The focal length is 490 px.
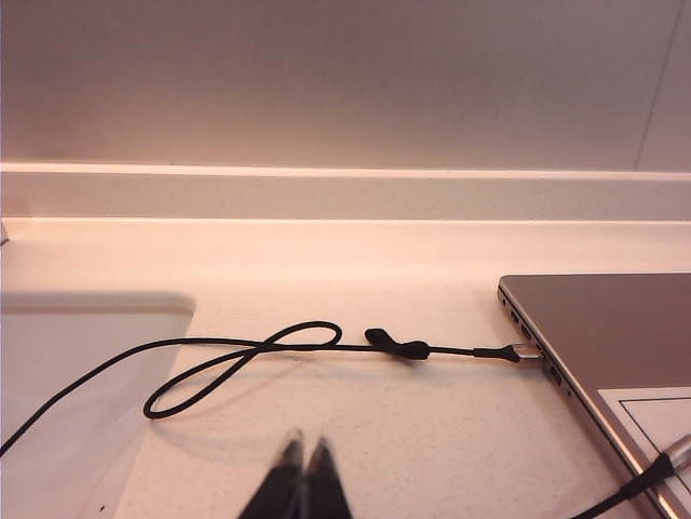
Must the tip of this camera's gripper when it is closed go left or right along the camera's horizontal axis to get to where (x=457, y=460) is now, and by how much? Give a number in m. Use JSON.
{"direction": "right", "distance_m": 0.060}

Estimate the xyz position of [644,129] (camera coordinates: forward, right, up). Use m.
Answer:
(0.522, 0.306, 0.139)

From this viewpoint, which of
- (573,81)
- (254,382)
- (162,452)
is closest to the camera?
(162,452)

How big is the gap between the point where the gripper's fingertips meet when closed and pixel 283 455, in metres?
0.159

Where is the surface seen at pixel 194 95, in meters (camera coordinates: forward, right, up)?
(0.473, -0.153, 0.158)

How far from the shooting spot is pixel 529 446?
253 millimetres

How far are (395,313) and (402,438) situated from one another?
0.122 metres

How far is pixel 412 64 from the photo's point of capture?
473 mm

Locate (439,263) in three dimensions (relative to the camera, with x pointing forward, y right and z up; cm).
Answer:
(44.3, 7.7, -0.2)

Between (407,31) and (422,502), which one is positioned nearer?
(422,502)

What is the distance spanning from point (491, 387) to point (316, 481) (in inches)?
9.06

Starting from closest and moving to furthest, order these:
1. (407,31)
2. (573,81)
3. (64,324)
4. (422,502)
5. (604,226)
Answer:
(422,502) → (64,324) → (407,31) → (573,81) → (604,226)

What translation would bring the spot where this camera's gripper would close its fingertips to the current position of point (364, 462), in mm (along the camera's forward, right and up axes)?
(144, 14, -60)

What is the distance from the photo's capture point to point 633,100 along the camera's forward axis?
506 mm

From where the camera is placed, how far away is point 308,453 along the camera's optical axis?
24.3 centimetres

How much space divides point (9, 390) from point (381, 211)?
1.169ft

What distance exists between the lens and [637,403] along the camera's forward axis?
0.253 metres

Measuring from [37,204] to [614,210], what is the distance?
609 millimetres

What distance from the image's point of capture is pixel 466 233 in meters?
0.510

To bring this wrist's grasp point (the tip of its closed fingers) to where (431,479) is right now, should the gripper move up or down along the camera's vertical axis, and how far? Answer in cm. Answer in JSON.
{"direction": "down", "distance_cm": 6.5}

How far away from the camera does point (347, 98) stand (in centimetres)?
48.4

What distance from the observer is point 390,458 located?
0.793 ft

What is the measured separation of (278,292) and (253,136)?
0.626 feet

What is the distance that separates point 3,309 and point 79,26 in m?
0.259

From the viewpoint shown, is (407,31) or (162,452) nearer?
(162,452)

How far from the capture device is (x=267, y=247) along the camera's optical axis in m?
0.459

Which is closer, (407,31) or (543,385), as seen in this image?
(543,385)
